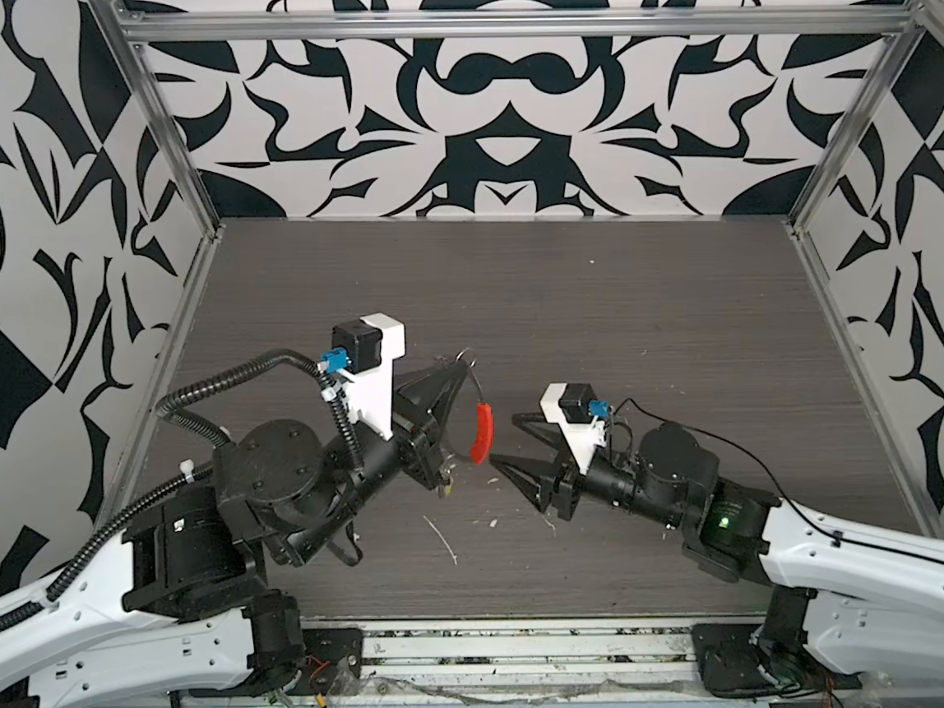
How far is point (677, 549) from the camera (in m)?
0.84
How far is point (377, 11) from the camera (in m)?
0.96
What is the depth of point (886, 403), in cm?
102.8
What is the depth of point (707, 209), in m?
1.27
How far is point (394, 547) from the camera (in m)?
0.84
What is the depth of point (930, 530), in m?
0.90
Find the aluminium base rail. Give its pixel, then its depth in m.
(404, 655), 0.763 m
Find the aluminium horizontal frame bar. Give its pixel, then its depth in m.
(575, 21), 0.932 m
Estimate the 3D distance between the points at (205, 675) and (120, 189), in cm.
72.7
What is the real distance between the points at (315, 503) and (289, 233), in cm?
93.5
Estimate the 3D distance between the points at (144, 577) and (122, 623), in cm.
4.3
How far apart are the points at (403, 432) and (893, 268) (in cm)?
90.9
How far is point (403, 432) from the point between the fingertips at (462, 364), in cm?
10.7
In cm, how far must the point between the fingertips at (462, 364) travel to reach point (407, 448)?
10.8
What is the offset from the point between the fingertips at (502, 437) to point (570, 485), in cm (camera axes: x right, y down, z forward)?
6.4, 2.5, -8.9
